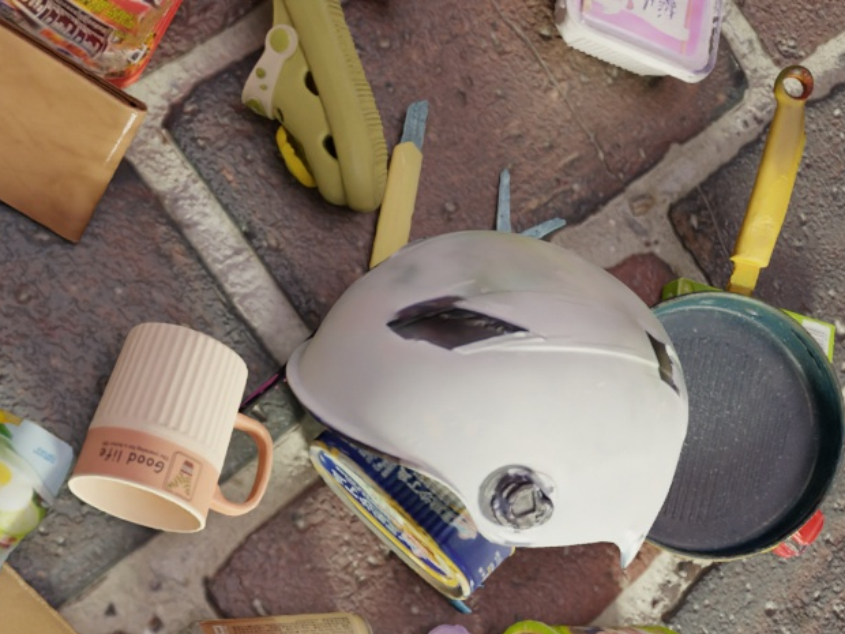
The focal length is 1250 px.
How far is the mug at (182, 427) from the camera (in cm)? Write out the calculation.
Opposite edges: (213, 337), (137, 524)
Actual span ~ 12.5 cm
Apparent span = sqrt((213 - 137)**2 + (524 - 337)**2) = 202 px
Distance = focal length * actual span / apparent span = 1250 * 12.5 / 202 = 77.4 cm
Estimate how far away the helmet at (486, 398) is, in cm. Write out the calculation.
Opposite edges: (349, 286), (663, 507)
Actual span ~ 23.9 cm
Apparent span = sqrt((663 - 349)**2 + (507 - 286)**2) = 384 px
Distance = focal length * actual span / apparent span = 1250 * 23.9 / 384 = 77.8 cm
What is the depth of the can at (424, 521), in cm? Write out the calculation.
Opposite edges: (319, 435), (486, 580)
Actual span ~ 14.7 cm
Apparent span = sqrt((486 - 319)**2 + (580 - 435)**2) = 221 px
Distance = focal length * actual span / apparent span = 1250 * 14.7 / 221 = 83.1 cm
